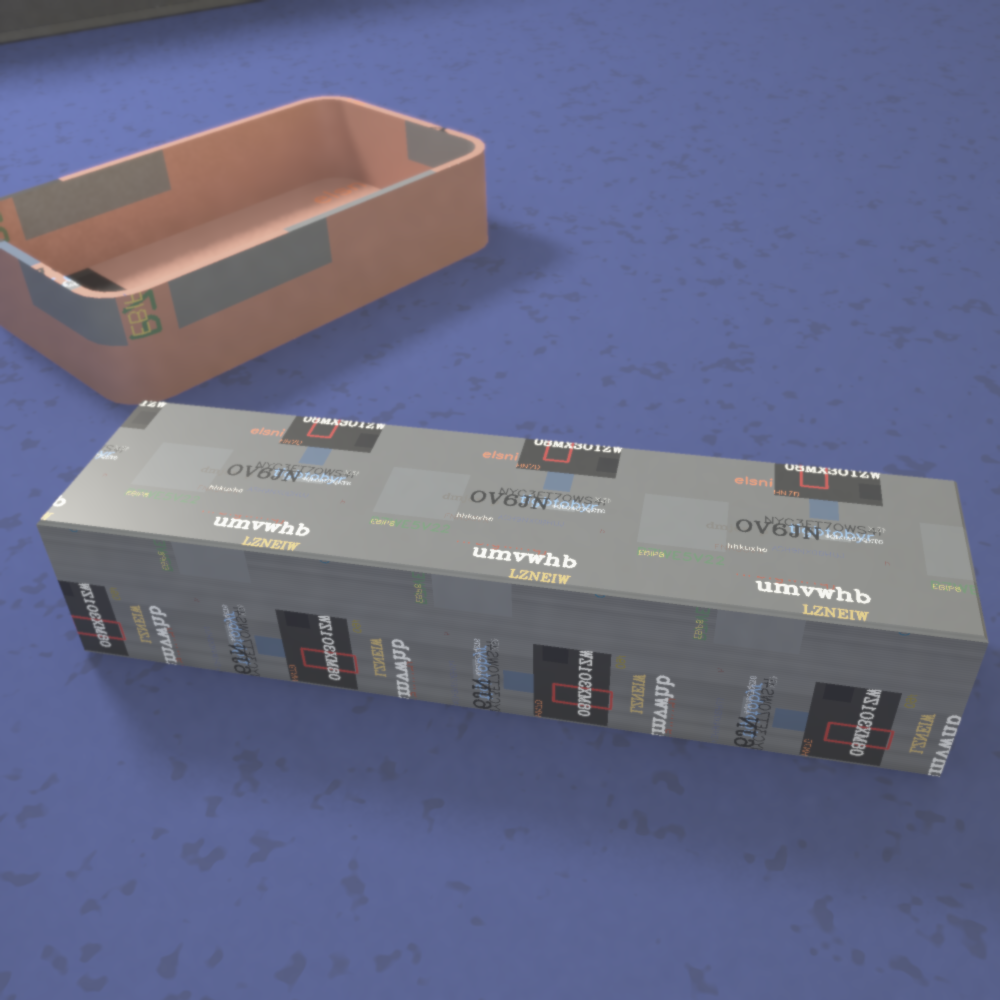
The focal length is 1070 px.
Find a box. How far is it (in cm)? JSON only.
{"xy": [533, 578], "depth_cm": 19.1}
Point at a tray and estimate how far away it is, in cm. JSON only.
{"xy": [224, 211], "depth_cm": 40.5}
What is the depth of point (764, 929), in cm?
17.7
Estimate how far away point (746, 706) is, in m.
0.20
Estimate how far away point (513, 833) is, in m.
0.19
